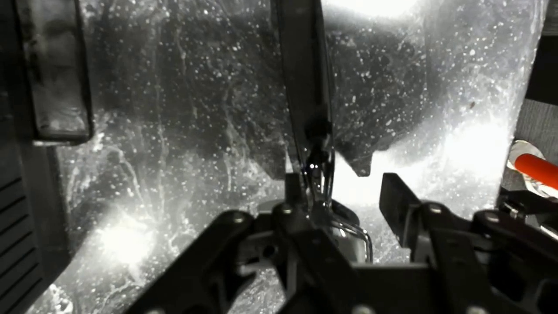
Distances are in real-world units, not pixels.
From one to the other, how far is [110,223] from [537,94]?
395mm

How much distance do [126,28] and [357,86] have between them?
121 millimetres

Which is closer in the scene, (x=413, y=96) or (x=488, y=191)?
(x=413, y=96)

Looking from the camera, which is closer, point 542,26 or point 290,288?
point 290,288

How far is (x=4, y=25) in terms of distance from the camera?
13.9 centimetres

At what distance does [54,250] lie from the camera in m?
0.184

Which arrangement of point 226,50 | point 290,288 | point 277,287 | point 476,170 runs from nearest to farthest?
point 290,288
point 226,50
point 476,170
point 277,287

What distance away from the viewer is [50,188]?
0.572ft

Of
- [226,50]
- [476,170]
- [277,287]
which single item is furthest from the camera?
[277,287]

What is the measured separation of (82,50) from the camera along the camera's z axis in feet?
0.522

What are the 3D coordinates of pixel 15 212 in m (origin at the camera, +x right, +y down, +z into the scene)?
(-0.124, 0.025, 0.149)

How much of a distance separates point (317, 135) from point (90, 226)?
0.152 m

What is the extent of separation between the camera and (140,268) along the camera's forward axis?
0.212 metres

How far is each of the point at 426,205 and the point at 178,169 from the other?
133 millimetres

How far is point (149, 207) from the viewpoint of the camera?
0.196m

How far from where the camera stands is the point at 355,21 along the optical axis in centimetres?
16.1

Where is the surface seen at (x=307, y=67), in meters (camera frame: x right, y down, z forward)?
(0.012, -0.042, 0.151)

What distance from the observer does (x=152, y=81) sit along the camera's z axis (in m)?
0.169

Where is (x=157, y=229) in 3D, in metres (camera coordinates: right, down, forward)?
(-0.078, 0.045, 0.202)

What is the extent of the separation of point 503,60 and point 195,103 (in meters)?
0.166

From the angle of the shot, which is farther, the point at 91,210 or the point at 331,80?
the point at 91,210

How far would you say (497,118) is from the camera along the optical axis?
0.181m

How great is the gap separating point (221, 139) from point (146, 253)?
0.094 meters
